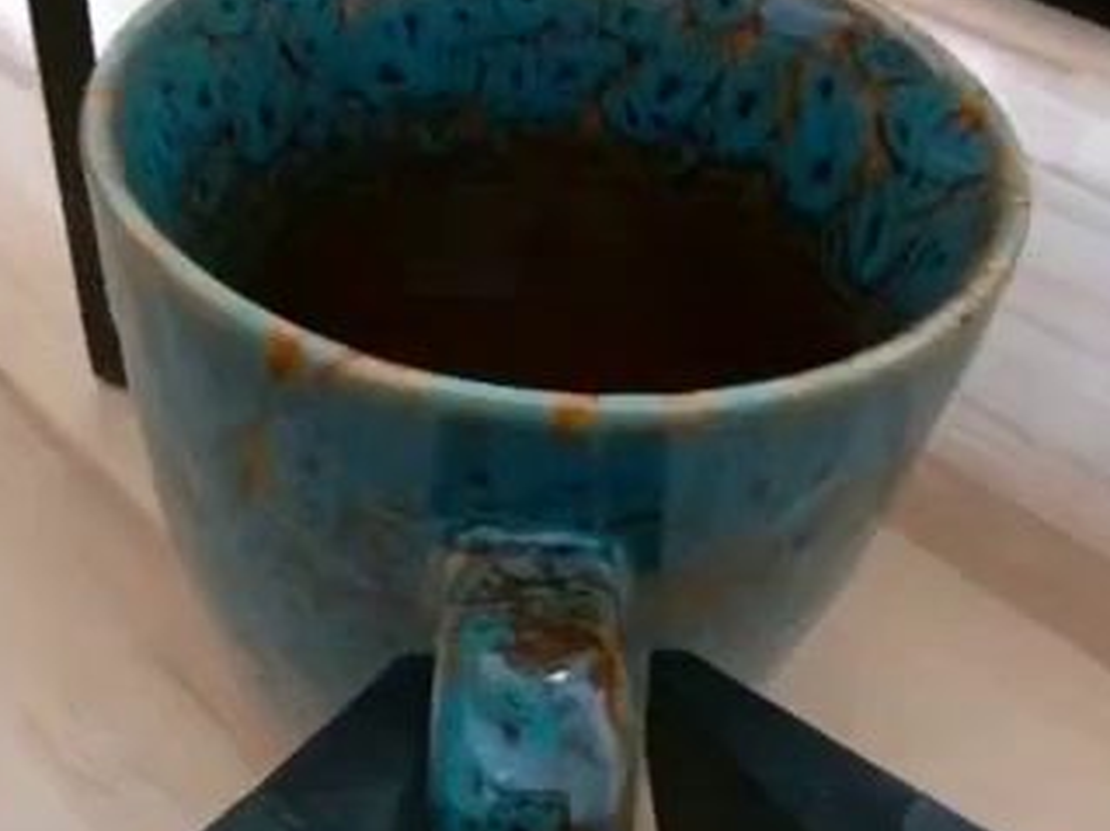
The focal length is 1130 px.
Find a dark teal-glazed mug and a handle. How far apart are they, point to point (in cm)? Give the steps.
Dark teal-glazed mug: at (523, 530), depth ≈ 10.2 cm
Handle: at (534, 717), depth ≈ 8.2 cm
Gap across the image ≈ 1.3 cm
Depth gap = 10.2 - 8.2 = 2.0 cm
Straight-line distance = sqrt(gap across the image^2 + depth gap^2) = sqrt(1.3^2 + 2.0^2) = 2.4 cm
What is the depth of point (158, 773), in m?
0.190
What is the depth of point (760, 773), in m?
0.078
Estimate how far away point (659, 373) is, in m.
0.179
